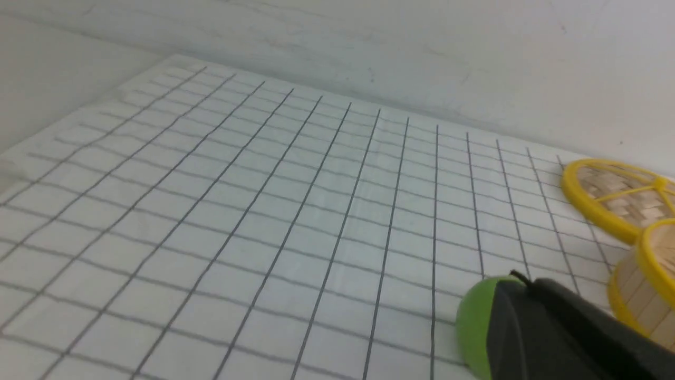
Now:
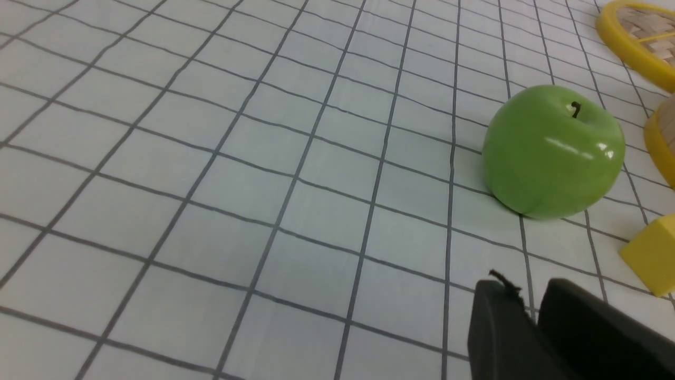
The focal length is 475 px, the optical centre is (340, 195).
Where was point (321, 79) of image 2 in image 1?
[319, 268]
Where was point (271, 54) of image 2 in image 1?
[278, 247]
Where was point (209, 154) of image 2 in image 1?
[226, 348]
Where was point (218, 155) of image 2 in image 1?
[233, 349]
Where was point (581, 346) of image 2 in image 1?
on the gripper
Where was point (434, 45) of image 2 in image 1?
[415, 222]
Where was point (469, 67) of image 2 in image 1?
[446, 241]
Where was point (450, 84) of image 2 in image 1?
[429, 259]
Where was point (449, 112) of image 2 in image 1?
[429, 286]
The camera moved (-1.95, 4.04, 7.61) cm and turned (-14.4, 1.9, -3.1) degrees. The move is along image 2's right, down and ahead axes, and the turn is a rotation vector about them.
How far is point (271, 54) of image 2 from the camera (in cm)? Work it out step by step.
Same point in image 1: (278, 247)
Lens distortion: small
With the camera's turn undone = (278, 247) rotated by (14.4, -1.9, 3.1) degrees = (262, 123)
Disparity in y = 123 - 54 = 69 px
Pixels from centre = 123 - 195 = -72 px
Depth = (focal length * move down - pixels from centre * move ahead) / disparity = (475 * 4.04 - (-72) * 7.61) / 69 = (1919 - (-547.92)) / 69 = 2466.92 / 69 = 35.8 cm
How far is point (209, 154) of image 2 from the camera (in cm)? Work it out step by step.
Same point in image 1: (226, 348)
Lens distortion: small
With the camera's turn undone = (226, 348) rotated by (14.4, -1.9, 3.1) degrees = (210, 218)
Disparity in y = 218 - 154 = 64 px
Pixels from centre = 218 - 195 = 23 px
Depth = (focal length * move down - pixels from centre * move ahead) / disparity = (475 * 4.04 - 23 * 7.61) / 64 = (1919 - 175.03) / 64 = 1743.97 / 64 = 27.2 cm
